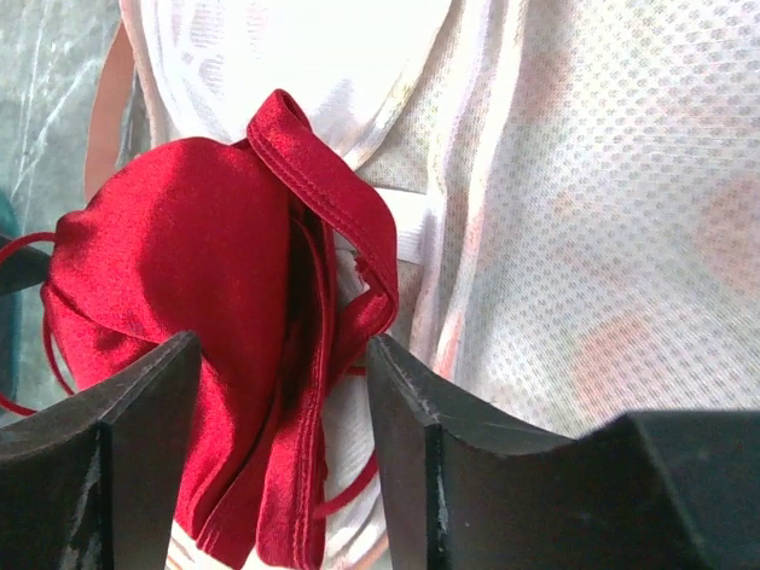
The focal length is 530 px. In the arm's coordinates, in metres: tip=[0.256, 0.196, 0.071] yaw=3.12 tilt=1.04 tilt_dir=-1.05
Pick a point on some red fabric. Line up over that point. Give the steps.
Red fabric: at (196, 246)
Going straight down, the gripper lands at: (353, 331)
Gap right in the picture ≈ -0.036 m
Gap up in the picture ≈ 0.028 m
Picture right, in the arm's axes = (cos(yaw), sin(yaw)) = (cos(3.12), sin(3.12)) = (-1.000, 0.022)
Picture up, in the arm's axes = (-sin(yaw), cos(yaw)) = (-0.022, -1.000)
Move = gap right × picture right + gap up × picture up = -0.036 × (-1.000, 0.022) + 0.028 × (-0.022, -1.000) = (0.035, -0.029) m
Goal = tip + move = (0.256, 0.196) + (0.035, -0.029) = (0.291, 0.167) m
Length of the move = √(0.035² + (-0.029)²) = 0.045 m
Lined up to begin with (within 0.02 m)? 0.045 ≥ 0.02, so no
